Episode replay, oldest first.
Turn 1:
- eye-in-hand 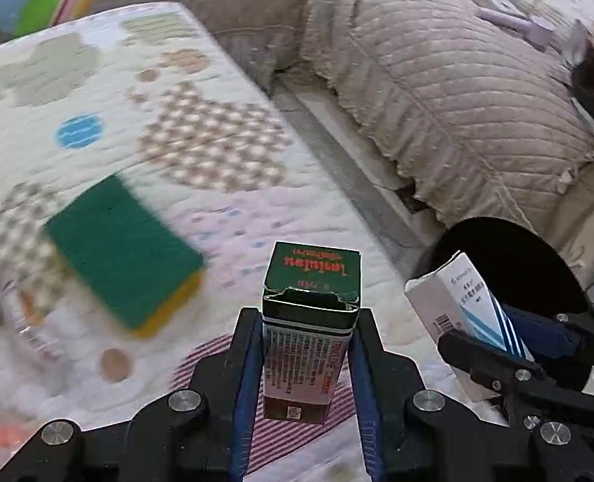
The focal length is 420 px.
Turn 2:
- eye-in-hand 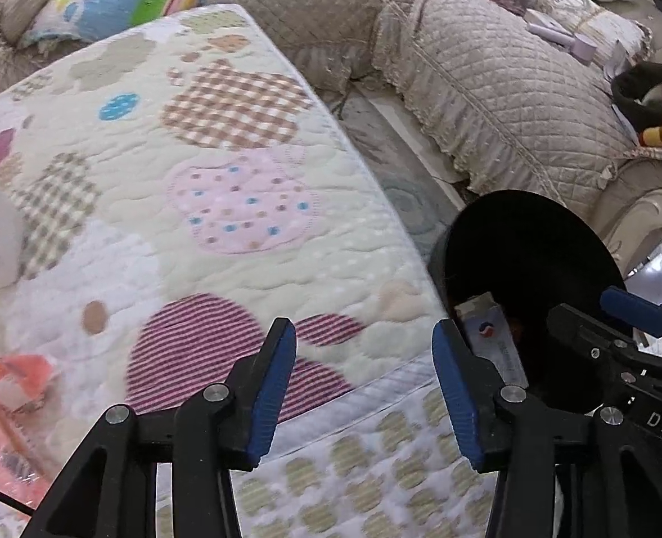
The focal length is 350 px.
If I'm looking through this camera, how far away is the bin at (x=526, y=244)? About 12.1 inches
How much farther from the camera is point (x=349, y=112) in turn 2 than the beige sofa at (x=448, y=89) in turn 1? 8.1 inches
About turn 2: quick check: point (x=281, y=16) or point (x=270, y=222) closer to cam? Point (x=270, y=222)
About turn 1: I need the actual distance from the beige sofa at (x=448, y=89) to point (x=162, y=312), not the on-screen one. About 30.1 inches
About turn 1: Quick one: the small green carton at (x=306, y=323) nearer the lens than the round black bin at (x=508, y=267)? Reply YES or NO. YES
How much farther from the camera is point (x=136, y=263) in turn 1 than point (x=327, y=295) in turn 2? 1.9 inches
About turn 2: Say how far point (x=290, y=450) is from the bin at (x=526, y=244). About 11.3 inches
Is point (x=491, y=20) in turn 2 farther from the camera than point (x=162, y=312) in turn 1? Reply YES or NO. YES
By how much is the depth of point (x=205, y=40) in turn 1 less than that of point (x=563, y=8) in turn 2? 8.3 inches
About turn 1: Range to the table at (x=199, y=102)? About 14.4 inches
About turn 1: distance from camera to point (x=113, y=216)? About 10.1 inches
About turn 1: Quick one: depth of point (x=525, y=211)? About 28.0 inches
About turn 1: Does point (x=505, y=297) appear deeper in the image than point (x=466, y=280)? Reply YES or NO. YES
